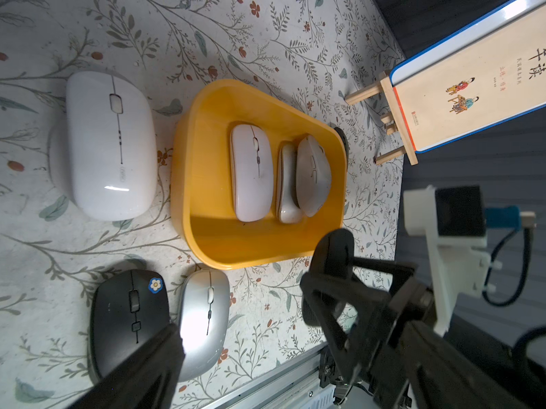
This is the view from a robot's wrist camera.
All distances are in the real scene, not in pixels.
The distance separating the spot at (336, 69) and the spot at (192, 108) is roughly 0.344 m.
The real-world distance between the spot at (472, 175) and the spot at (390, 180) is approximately 0.225 m.
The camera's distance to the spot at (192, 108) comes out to 0.184 m.
